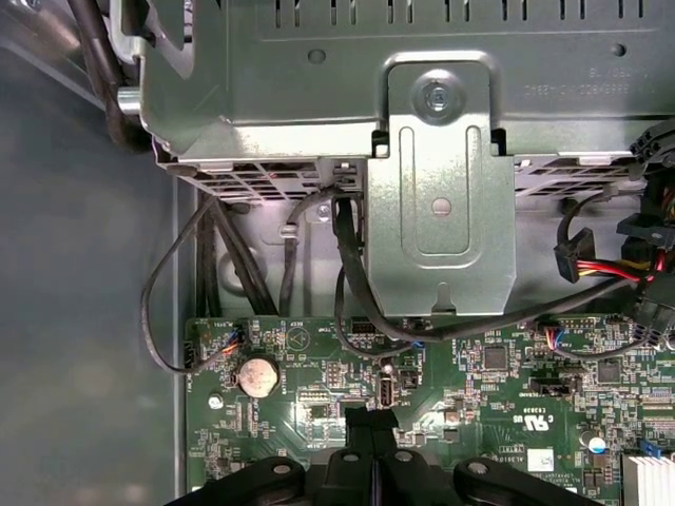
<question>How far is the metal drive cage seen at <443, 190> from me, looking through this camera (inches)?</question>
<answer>5.4 inches</answer>
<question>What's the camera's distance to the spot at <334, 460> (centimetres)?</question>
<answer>10.7 centimetres</answer>
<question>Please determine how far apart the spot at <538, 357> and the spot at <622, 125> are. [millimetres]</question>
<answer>123 millimetres</answer>
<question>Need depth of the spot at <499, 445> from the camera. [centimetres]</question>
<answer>21.4 centimetres</answer>
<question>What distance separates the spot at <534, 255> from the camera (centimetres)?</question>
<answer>22.9 centimetres</answer>
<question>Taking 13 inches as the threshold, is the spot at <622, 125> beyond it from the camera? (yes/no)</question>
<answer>no</answer>
